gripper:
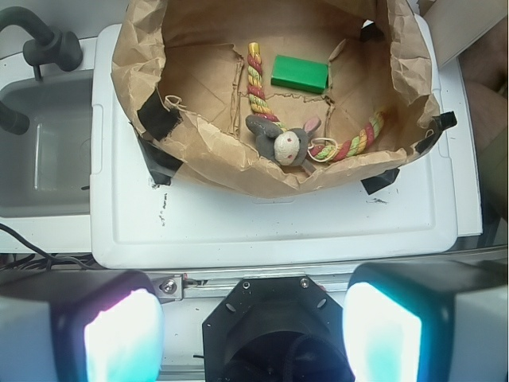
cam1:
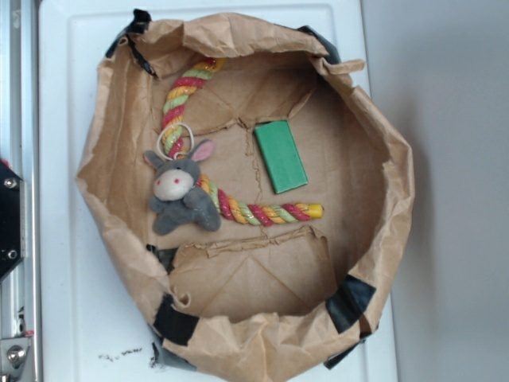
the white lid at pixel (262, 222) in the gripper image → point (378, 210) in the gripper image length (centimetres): 13
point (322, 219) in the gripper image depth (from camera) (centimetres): 28
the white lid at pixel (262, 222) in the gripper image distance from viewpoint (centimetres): 28
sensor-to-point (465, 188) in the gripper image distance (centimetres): 28
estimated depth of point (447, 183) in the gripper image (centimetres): 28
